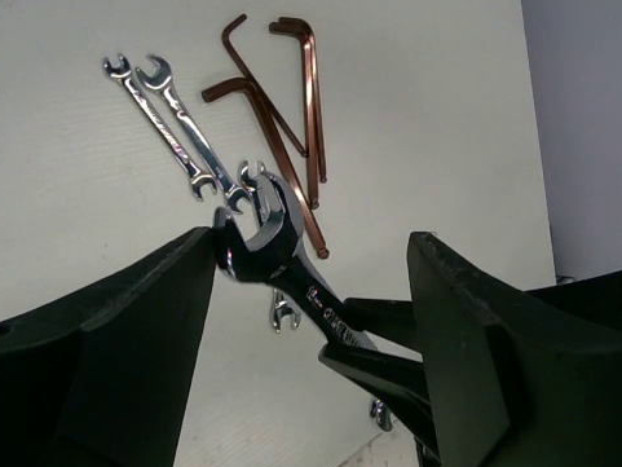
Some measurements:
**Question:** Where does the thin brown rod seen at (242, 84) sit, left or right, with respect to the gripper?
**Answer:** Left

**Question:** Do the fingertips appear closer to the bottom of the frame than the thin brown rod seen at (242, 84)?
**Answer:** Yes

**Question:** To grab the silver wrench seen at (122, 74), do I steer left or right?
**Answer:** Left

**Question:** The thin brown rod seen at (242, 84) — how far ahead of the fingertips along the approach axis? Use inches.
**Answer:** About 9in

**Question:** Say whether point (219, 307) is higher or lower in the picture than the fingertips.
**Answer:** Lower

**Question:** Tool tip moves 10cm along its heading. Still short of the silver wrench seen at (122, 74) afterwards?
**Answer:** Yes

